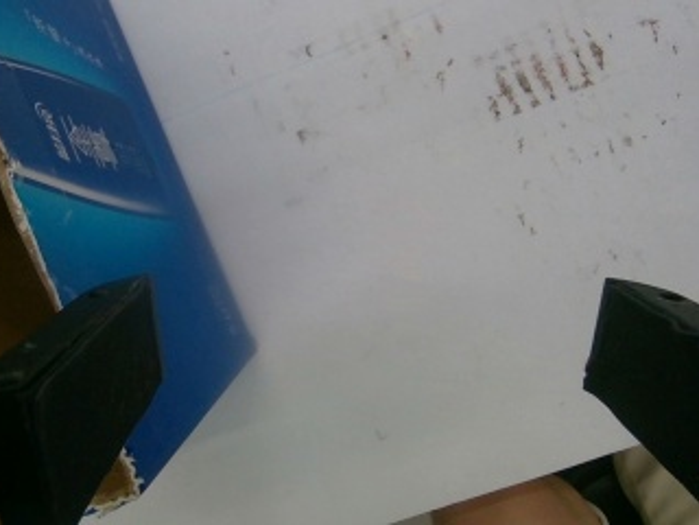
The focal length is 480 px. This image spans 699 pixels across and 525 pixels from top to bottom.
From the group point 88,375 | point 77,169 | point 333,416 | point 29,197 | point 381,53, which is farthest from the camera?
point 333,416

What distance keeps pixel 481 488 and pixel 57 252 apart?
291 mm

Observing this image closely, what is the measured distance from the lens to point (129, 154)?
8.83 inches

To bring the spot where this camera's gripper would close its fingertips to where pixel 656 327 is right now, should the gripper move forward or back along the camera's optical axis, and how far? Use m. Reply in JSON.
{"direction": "back", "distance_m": 0.035}

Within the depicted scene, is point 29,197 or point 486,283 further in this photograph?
point 486,283

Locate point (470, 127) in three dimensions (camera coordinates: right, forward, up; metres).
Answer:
(0.073, 0.291, 0.081)

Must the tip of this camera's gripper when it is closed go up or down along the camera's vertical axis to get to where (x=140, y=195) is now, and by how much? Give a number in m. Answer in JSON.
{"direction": "up", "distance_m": 0.039}

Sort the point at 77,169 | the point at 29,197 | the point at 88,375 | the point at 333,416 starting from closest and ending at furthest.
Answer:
the point at 88,375, the point at 29,197, the point at 77,169, the point at 333,416

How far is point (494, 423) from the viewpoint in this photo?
0.310 m

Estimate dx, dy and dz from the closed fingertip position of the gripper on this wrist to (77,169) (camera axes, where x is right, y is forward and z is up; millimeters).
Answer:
(-106, 58, 42)

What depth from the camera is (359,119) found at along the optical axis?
0.291 m

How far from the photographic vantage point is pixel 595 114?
29.0cm

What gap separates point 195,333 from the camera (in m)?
0.223

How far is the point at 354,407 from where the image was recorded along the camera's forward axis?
31.0cm

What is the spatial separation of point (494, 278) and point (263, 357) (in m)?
0.156

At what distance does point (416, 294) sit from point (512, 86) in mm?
138

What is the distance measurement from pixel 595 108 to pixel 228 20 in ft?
0.746

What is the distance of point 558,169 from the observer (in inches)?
11.54

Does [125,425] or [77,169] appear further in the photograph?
[77,169]

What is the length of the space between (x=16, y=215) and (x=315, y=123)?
0.189 m

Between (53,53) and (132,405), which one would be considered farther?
(53,53)

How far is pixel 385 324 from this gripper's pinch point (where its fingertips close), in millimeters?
194

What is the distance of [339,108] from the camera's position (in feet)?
0.952

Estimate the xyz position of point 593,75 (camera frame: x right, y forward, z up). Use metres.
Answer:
(0.144, 0.287, 0.111)

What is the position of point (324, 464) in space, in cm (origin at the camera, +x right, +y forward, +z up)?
(-1.7, 31.4, -13.5)

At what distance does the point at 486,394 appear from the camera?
0.308m

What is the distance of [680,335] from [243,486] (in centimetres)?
30.6
